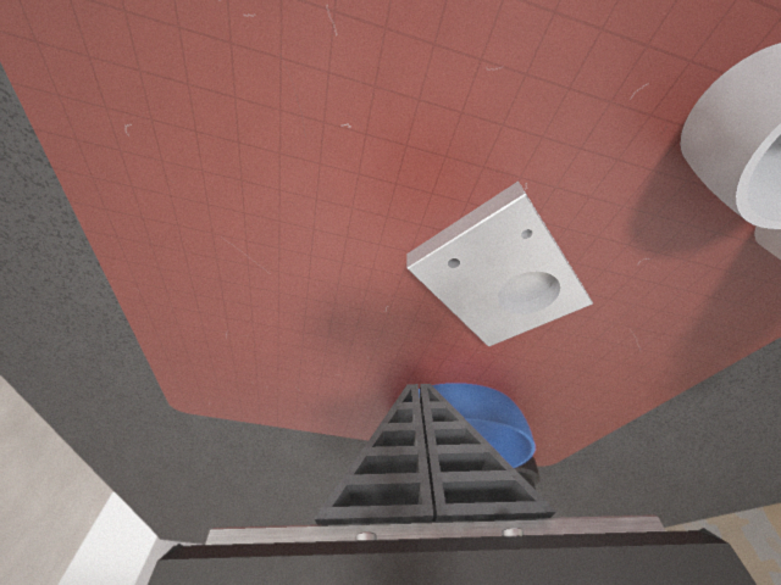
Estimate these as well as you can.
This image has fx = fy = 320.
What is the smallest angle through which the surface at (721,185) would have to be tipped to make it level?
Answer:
86°
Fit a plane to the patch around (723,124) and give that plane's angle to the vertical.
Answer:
7°
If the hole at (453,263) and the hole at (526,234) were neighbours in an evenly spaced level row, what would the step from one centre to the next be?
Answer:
3.4 cm
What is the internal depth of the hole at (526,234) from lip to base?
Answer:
0.4 cm
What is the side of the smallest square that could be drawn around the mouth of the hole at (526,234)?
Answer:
0.5 cm
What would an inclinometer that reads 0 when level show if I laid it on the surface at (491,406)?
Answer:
84°
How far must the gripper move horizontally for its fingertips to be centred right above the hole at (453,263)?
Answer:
2.3 cm
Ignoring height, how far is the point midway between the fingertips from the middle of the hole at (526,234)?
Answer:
5.7 cm
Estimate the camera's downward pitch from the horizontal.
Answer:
47°
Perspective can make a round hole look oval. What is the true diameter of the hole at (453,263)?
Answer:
0.6 cm
